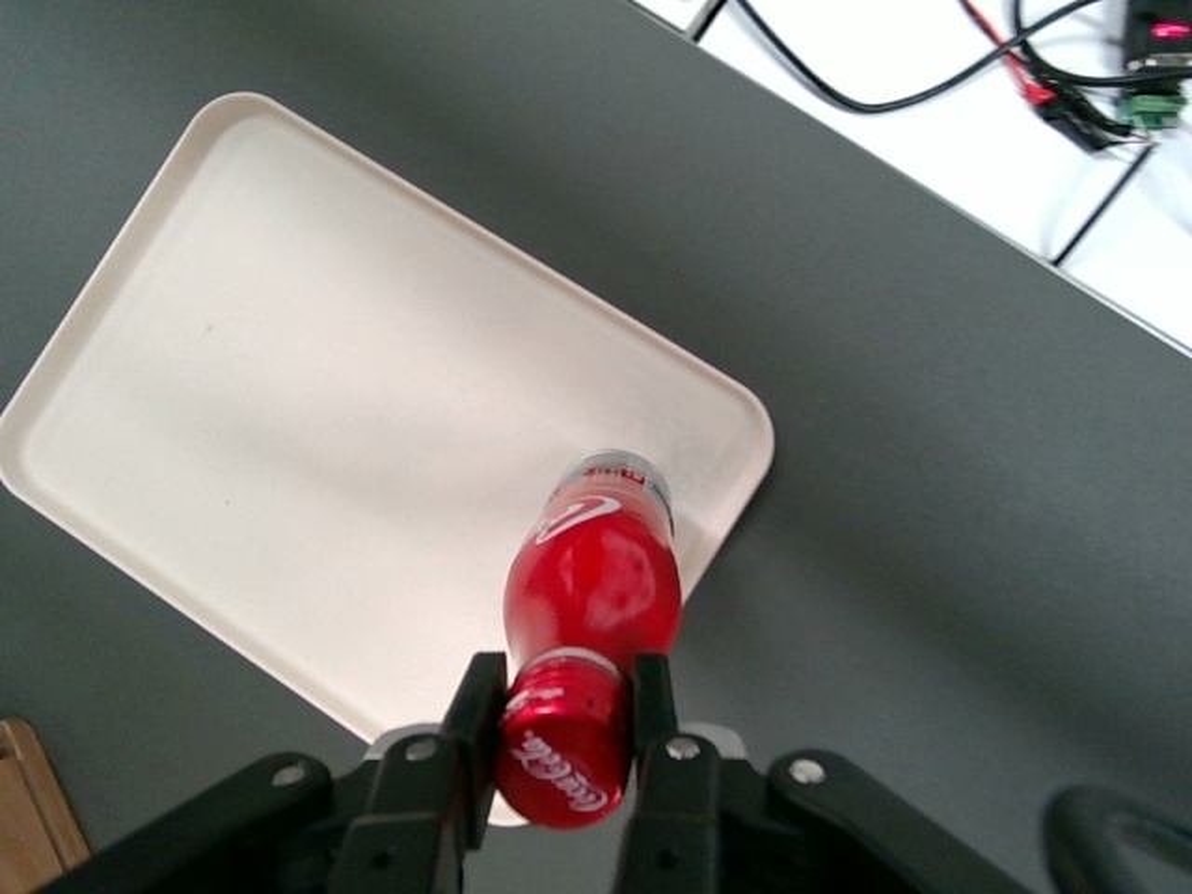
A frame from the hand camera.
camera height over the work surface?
~39.1 centimeters.

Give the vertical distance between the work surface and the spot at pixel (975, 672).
~0.0 centimeters.

